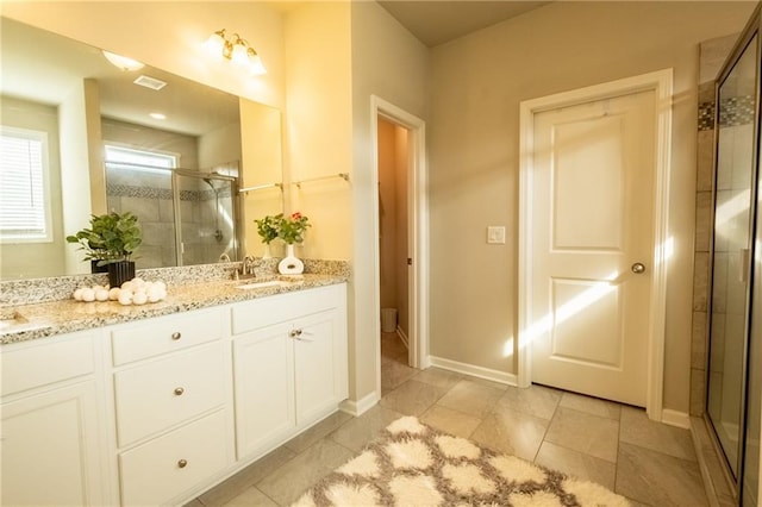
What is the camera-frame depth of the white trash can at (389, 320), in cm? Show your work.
Opposite edges: (388, 308), (388, 332)
Physical span across the view ≈ 30.1 cm
Apparent span = 332 - 308 = 24 px
Focal length ≈ 340 px
Depth = focal length * physical span / apparent span = 340 * 30.1 / 24 = 426.4 cm
